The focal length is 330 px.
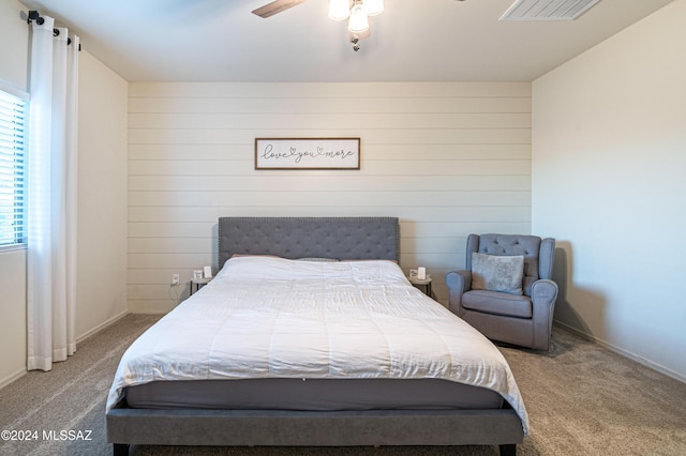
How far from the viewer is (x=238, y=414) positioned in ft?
5.11

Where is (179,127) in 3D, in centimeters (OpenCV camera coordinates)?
(-197, -121, 397)

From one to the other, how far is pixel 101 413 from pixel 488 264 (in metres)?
3.42

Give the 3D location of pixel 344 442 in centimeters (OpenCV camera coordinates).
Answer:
(1, 102, 157)

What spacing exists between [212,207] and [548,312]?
3.69 m

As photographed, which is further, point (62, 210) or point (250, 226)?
point (250, 226)

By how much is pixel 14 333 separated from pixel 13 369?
0.27 meters

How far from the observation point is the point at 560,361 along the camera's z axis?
2.84 meters

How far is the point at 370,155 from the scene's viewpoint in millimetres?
4016

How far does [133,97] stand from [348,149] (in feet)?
8.71

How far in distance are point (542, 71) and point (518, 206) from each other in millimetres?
1560

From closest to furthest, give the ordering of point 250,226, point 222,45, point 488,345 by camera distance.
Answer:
point 488,345 → point 222,45 → point 250,226

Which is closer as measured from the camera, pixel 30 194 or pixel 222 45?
pixel 30 194

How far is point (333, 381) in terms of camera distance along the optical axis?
62.7 inches

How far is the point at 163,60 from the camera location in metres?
3.40

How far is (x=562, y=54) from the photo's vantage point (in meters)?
3.37

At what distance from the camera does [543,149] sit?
3.90m

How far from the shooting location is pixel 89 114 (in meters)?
3.28

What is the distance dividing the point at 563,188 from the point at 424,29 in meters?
2.30

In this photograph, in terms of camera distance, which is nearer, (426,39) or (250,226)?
(426,39)

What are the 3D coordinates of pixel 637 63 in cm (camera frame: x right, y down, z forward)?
(252, -141, 282)

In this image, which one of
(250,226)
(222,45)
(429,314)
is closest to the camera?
(429,314)

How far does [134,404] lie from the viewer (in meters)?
1.59
